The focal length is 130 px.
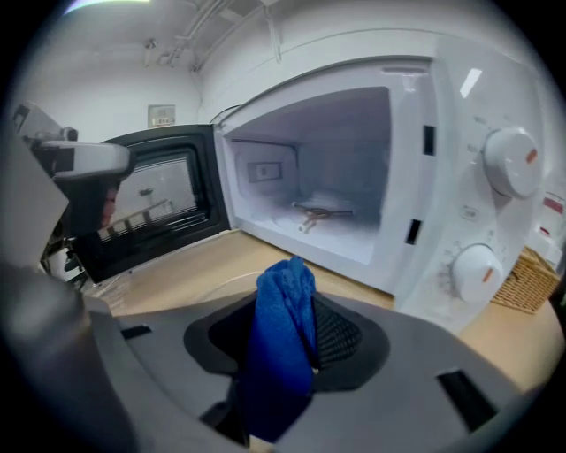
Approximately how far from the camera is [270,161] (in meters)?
0.364

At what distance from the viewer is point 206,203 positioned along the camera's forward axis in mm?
262

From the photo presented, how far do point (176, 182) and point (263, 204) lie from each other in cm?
21.5

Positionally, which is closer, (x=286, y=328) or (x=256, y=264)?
(x=286, y=328)

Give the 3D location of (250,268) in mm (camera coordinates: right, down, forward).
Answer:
(-57, 68, 209)

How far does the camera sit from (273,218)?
0.984 feet

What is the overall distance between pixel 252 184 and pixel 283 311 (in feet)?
1.077

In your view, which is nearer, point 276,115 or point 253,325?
point 253,325

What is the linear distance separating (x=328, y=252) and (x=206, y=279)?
7.42 inches

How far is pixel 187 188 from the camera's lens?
23.2 cm

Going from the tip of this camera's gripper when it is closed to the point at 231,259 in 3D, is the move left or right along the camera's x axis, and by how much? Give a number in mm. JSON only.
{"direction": "left", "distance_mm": 92}

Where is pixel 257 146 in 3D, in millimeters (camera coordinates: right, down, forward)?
(-70, -202, 302)

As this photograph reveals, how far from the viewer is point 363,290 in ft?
0.498

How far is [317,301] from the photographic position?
0.085 metres

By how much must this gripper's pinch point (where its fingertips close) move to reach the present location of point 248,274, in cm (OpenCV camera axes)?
(-5.0, 2.1, 9.0)

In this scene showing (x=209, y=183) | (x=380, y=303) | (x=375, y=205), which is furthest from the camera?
(x=375, y=205)

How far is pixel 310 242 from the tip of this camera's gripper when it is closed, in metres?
0.099

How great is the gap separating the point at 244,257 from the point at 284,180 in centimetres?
29.2

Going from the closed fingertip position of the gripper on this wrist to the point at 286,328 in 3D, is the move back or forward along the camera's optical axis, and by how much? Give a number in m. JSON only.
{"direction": "back", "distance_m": 0.035}

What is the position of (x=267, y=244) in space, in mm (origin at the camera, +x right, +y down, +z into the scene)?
(-37, 36, 270)

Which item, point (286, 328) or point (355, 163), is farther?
point (355, 163)

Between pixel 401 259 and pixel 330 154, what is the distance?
1.159 feet

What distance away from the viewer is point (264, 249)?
25.3 cm

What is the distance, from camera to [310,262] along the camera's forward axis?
21.2 cm

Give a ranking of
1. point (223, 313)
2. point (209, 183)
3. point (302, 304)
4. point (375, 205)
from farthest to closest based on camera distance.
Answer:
point (375, 205), point (209, 183), point (302, 304), point (223, 313)

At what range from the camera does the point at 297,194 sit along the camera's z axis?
460 millimetres

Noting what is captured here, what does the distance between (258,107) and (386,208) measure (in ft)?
0.669
